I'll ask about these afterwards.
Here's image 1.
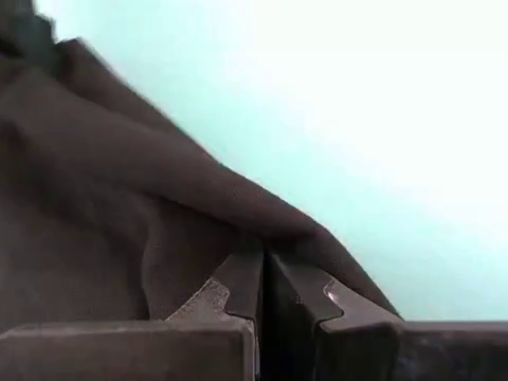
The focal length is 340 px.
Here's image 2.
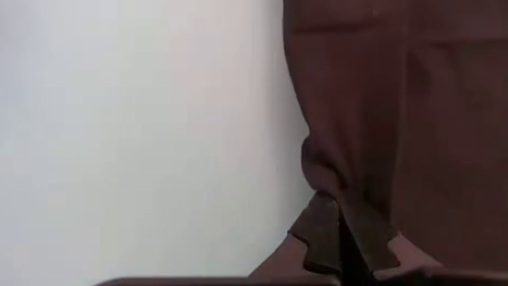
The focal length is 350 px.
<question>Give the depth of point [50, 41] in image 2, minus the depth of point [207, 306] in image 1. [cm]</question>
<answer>12.4 cm</answer>
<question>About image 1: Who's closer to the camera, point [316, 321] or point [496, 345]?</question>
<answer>point [496, 345]</answer>
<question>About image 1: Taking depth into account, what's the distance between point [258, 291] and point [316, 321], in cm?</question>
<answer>1.6 cm</answer>
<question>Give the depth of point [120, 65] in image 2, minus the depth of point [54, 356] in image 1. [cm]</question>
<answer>14.8 cm</answer>
